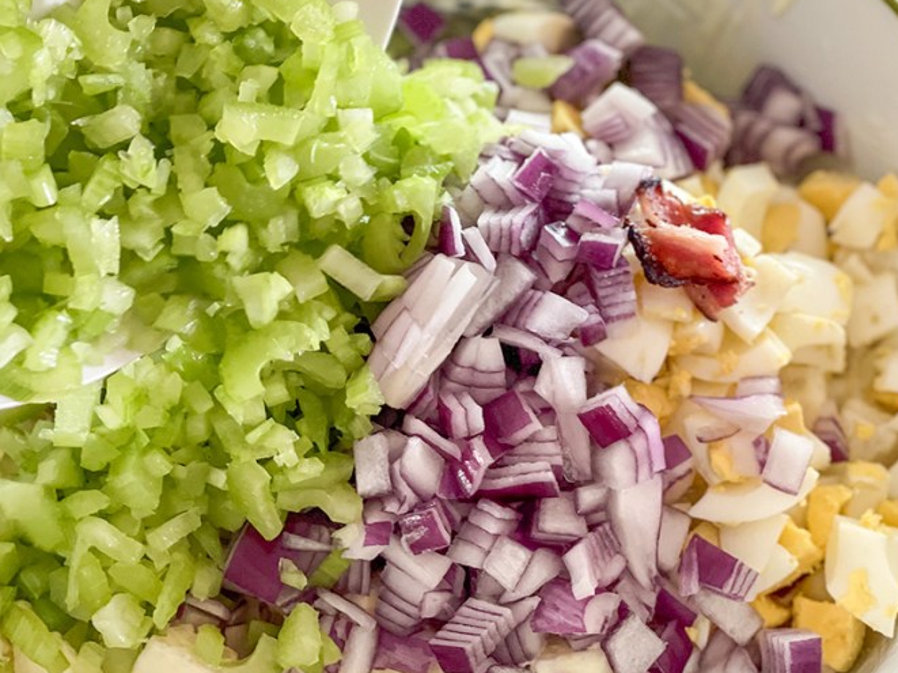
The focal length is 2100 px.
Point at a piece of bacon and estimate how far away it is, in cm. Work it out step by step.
Position in the image: (688, 248)
Edges: (637, 186), (737, 299)
Span in the image = √((737 − 637)² + (299 − 186)²) = 151 px
Physical span ≈ 3.1 cm
Depth = focal length × physical span / span in the image = 2100 × 3.1 / 151 = 43.1 cm
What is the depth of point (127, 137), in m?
0.414
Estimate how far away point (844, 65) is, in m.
0.504
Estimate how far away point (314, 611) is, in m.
0.426
